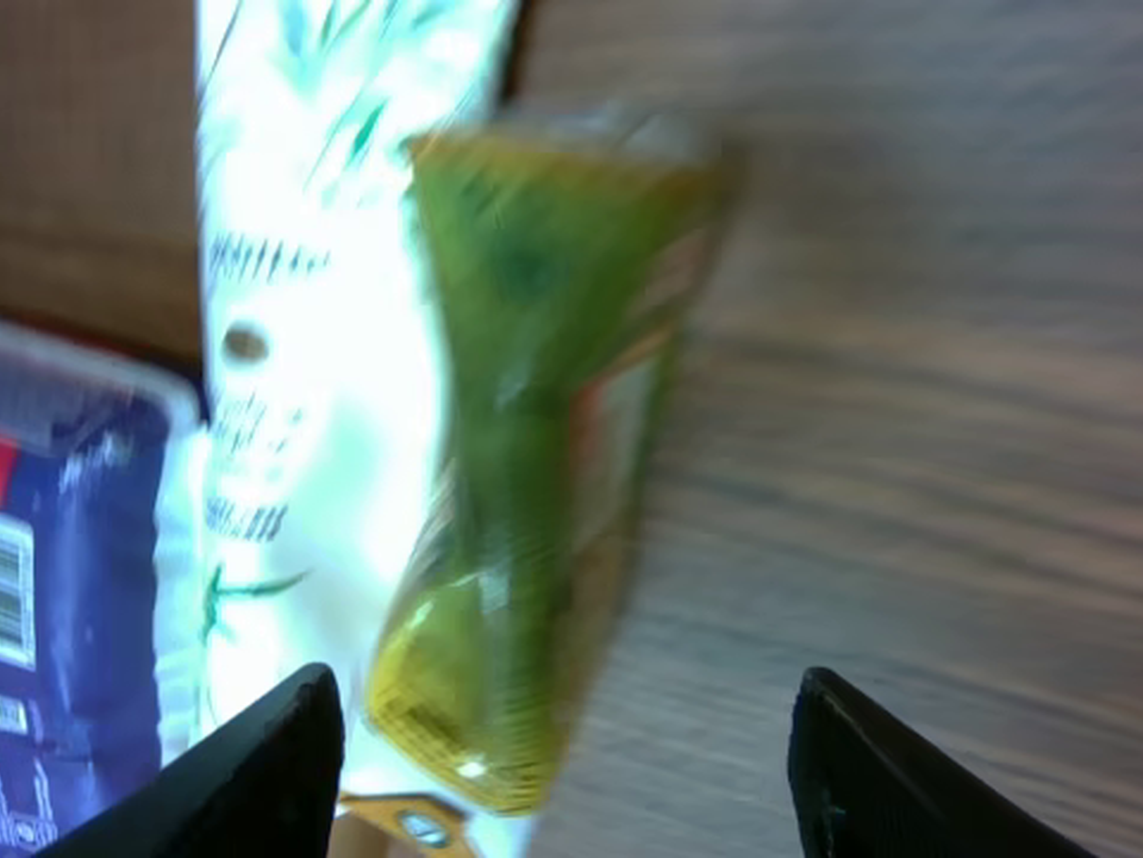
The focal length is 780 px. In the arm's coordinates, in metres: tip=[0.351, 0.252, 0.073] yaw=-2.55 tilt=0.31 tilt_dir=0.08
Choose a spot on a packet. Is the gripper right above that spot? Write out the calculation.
Packet: at (5, 444)
Where the gripper would land: (662, 491)
Offset right in the image ≈ -0.122 m
Offset up in the image ≈ 0.014 m
Image right, in the arm's axes = (cos(yaw), sin(yaw)) = (cos(-2.55), sin(-2.55)) = (-0.830, -0.558)
Image up, in the arm's axes = (-sin(yaw), cos(yaw)) = (0.558, -0.830)
Move = offset right · image right + offset up · image up = -0.122 · (-0.830, -0.558) + 0.014 · (0.558, -0.830) = (0.109, 0.056) m
Target = tip + move = (0.351, 0.252) + (0.109, 0.056) = (0.460, 0.308) m
Distance to move = √(0.109² + 0.056²) = 0.123 m
Lined up (within 0.02 m)? 0.123 ≥ 0.02, so no
